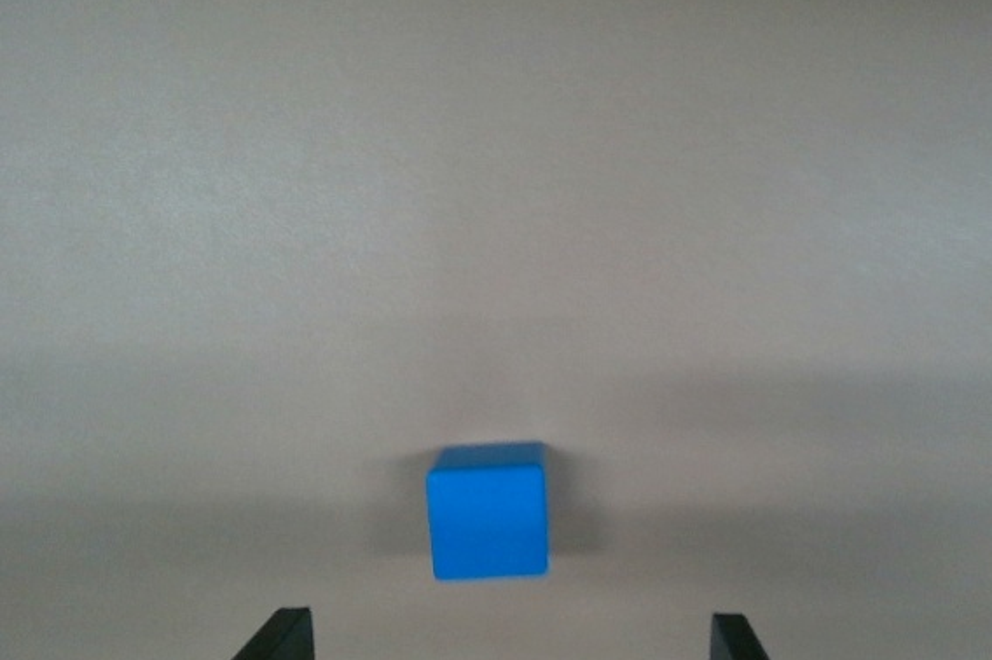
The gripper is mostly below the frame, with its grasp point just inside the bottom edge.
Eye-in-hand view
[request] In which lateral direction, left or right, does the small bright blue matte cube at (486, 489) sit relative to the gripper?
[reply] Left.
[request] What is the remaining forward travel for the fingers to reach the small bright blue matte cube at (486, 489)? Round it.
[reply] 12 cm.
